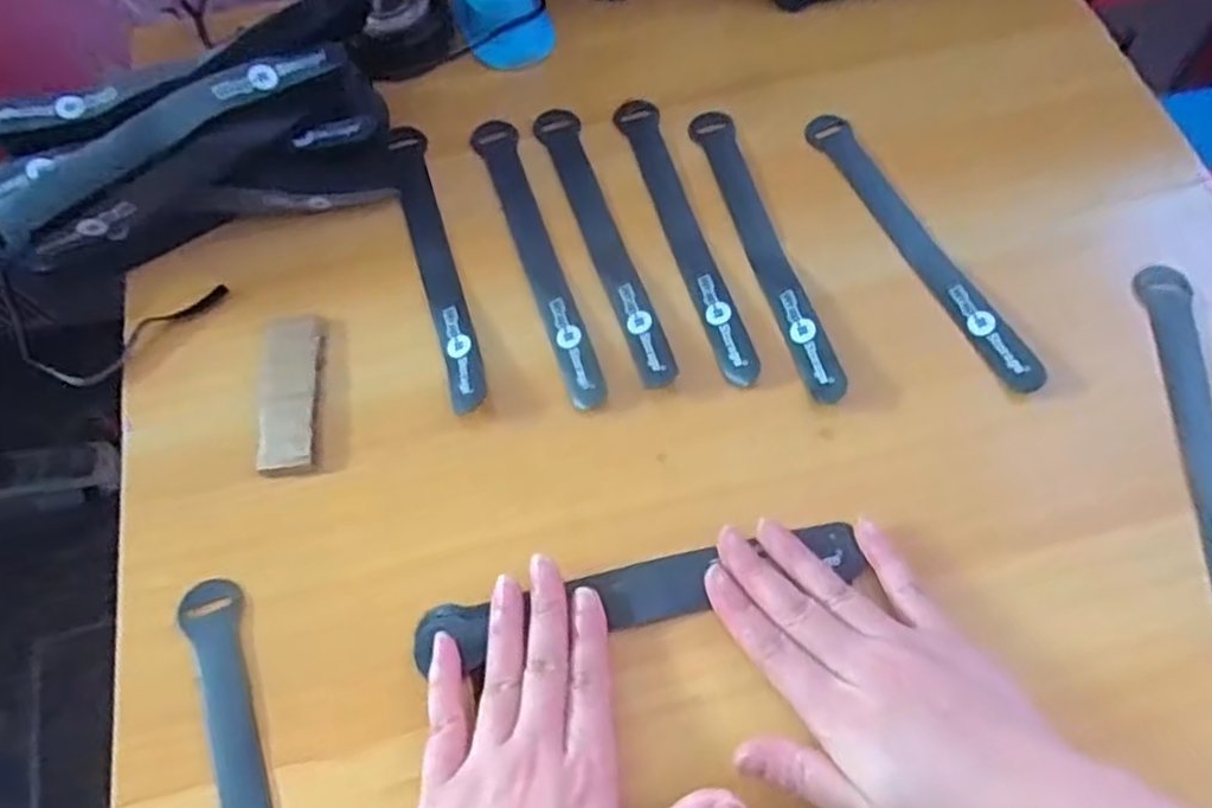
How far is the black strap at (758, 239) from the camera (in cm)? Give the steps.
Endpoints: (705, 113), (836, 402)
Physical size ≈ 17.2 cm
Size in the image = √((836 − 705)² + (402 − 113)²) = 317 px
Focal length ≈ 810 px
Distance from the camera = focal length × physical size ÷ size in the image = 810 × 17.2 ÷ 317 = 43.9 cm
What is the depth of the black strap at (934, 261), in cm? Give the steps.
Endpoints: (816, 117), (1035, 390)
Physical size ≈ 18.7 cm
Size in the image = √((1035 − 816)² + (390 − 117)²) = 350 px
Distance from the camera = focal length × physical size ÷ size in the image = 810 × 18.7 ÷ 350 = 43.3 cm
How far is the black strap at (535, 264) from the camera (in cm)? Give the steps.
Endpoints: (487, 122), (598, 406)
Physical size ≈ 16.8 cm
Size in the image = √((598 − 487)² + (406 − 122)²) = 305 px
Distance from the camera = focal length × physical size ÷ size in the image = 810 × 16.8 ÷ 305 = 44.6 cm
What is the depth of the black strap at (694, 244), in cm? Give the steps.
Endpoints: (630, 100), (750, 385)
Physical size ≈ 17.1 cm
Size in the image = √((750 − 630)² + (385 − 100)²) = 309 px
Distance from the camera = focal length × physical size ÷ size in the image = 810 × 17.1 ÷ 309 = 44.8 cm
